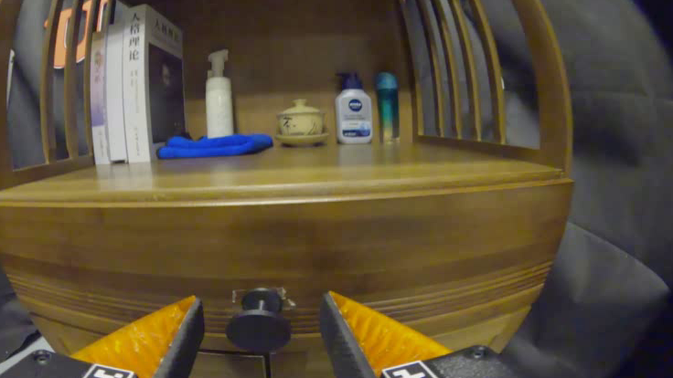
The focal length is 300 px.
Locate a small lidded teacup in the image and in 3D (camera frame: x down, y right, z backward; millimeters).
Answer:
(300, 122), at (-118, -53, -446)

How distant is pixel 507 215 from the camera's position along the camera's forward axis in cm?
20.4

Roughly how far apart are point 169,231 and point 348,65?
1.584ft

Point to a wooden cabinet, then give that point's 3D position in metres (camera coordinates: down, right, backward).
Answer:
[272,252], at (0.046, -0.038, -0.177)

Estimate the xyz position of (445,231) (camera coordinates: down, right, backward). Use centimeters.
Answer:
(3.4, 7.9, -19.6)

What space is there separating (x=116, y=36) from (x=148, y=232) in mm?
366

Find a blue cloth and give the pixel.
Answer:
(215,145)

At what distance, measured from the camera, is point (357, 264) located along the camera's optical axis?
18.9 cm

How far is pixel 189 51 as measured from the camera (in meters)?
0.455

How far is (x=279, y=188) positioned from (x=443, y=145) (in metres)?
0.332

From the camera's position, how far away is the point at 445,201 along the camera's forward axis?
0.188 metres

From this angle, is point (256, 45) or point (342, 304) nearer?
point (342, 304)

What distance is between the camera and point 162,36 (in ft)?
1.141

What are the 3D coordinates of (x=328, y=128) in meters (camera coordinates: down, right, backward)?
(-0.126, -0.011, -0.528)

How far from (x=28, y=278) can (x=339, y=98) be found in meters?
0.518

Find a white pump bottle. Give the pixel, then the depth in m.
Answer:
(218, 99), 0.438 m

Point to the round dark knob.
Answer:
(259, 325)

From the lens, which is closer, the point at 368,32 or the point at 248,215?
the point at 248,215

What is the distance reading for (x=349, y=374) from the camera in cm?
8.9

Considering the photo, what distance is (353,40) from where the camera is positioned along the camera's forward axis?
0.506m

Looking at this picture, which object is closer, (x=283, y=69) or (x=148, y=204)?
(x=148, y=204)

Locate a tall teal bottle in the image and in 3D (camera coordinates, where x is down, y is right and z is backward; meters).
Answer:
[388,106], at (-0.165, 0.098, -0.502)

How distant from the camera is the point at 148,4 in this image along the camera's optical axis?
1.306 ft
